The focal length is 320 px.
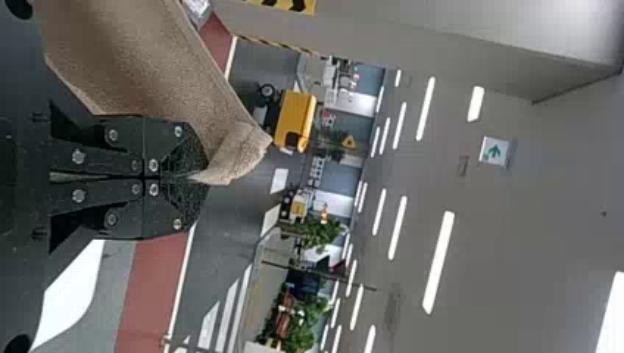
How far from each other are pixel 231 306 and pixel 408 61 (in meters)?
4.63

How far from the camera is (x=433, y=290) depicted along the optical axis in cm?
393.4

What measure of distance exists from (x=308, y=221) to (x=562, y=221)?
8.14 m

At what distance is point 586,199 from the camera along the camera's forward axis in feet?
6.46

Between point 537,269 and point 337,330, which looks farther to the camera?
point 337,330

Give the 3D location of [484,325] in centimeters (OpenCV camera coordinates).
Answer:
(143.9, 129.2, 271.3)

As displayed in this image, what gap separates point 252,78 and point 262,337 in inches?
303.25

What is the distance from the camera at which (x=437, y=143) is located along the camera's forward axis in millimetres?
5197

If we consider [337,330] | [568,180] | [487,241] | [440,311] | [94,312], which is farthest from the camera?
[337,330]

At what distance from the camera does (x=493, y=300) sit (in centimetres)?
267.0

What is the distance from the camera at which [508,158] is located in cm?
284.9

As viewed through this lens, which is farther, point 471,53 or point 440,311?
point 440,311

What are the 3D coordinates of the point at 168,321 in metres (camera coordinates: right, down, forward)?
(-1.391, 1.373, 2.973)

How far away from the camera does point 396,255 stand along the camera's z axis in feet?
19.99

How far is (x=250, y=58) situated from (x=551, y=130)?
9.596ft

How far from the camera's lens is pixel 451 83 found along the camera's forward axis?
204.79 inches

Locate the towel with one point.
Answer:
[147, 66]

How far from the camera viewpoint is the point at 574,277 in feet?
6.30
